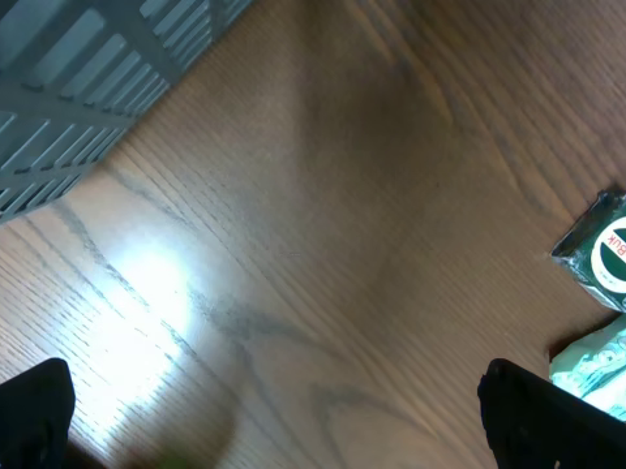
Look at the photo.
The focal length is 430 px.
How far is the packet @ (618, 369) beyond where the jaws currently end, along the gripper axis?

about 159 mm

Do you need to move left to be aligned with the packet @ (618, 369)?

no

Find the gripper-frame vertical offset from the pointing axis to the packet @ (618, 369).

down by 148 mm

